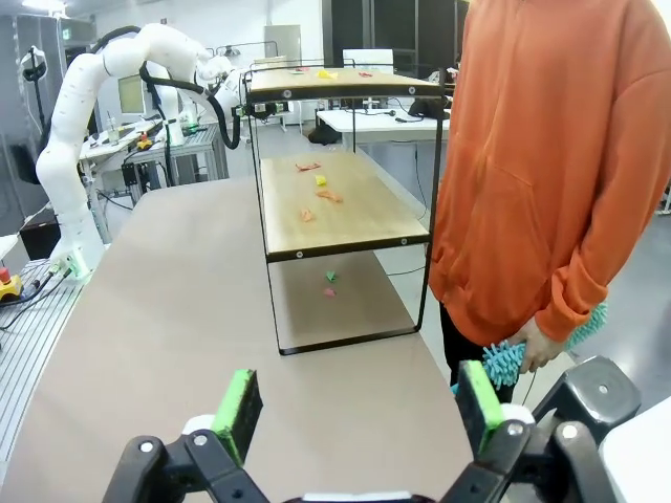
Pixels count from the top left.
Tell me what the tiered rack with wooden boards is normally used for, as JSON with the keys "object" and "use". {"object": "tiered rack with wooden boards", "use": "holding or displaying items on several levels"}
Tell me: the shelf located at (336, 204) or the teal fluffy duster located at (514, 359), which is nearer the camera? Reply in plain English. In the comparison between the shelf located at (336, 204) and the teal fluffy duster located at (514, 359), the closer to the camera is the shelf.
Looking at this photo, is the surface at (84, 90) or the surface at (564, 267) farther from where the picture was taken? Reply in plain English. In this photo, of the surface at (84, 90) and the surface at (564, 267), the more distant one is the surface at (84, 90).
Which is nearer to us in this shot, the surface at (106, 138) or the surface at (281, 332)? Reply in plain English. The surface at (106, 138) and the surface at (281, 332) differ in depth, and the closer of them is the surface at (281, 332).
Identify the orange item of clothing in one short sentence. It is a loose orange sweatshirt or hoodie worn by a person.
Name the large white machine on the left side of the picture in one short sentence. It is a white robot arm.
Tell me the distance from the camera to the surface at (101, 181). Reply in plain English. The camera is separated from the surface at (101, 181) by 2342 millimetres.
